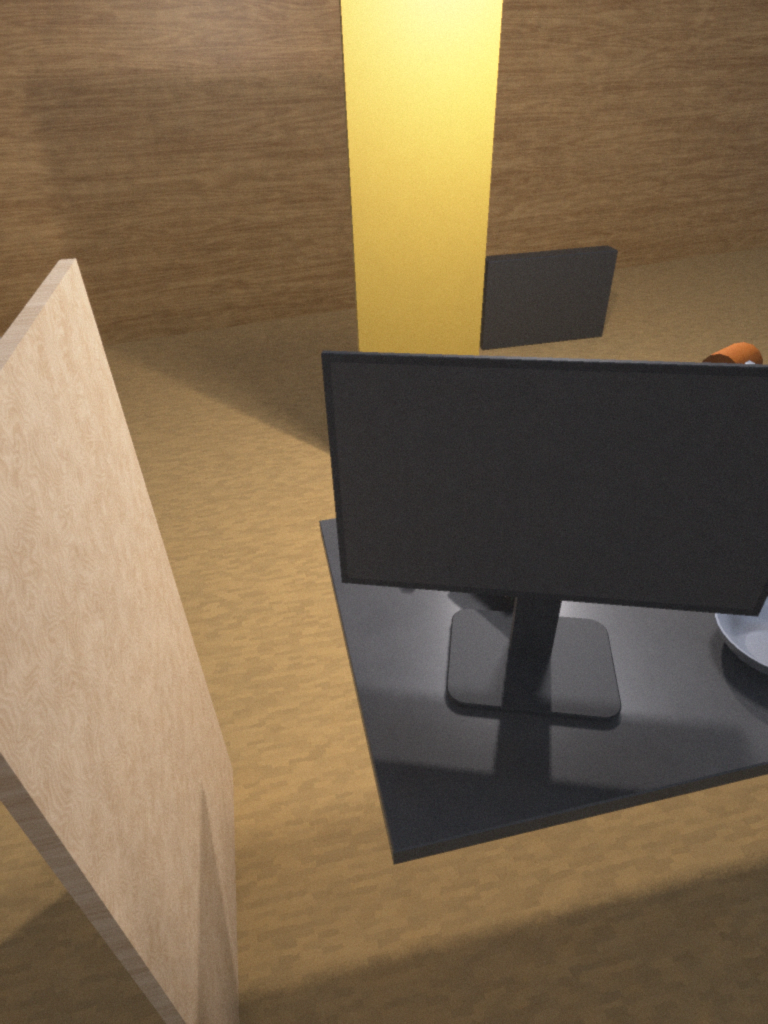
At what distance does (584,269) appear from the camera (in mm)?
3393

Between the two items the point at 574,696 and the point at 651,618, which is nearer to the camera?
the point at 574,696

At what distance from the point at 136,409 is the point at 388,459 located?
8.917 feet

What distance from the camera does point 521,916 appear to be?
1248mm

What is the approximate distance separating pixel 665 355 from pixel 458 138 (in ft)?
6.593

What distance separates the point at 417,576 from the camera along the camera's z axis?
78.4 centimetres

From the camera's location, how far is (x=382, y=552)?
2.521 ft

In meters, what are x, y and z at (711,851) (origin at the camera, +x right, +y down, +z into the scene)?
(0.700, 0.725, 1.338)

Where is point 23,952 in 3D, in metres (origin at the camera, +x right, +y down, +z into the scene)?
(-0.703, 0.859, 1.221)

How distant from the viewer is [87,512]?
700mm

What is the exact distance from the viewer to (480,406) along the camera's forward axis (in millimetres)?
633

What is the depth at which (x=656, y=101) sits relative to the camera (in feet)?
13.504

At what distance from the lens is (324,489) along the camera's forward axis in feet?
8.116

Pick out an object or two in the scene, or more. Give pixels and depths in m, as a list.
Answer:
- monitor [549,503]: 0.691 m

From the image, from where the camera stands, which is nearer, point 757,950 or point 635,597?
point 635,597

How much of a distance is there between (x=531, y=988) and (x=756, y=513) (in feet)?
3.320

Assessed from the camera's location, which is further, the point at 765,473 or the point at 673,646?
the point at 673,646

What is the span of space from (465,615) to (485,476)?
0.301 m
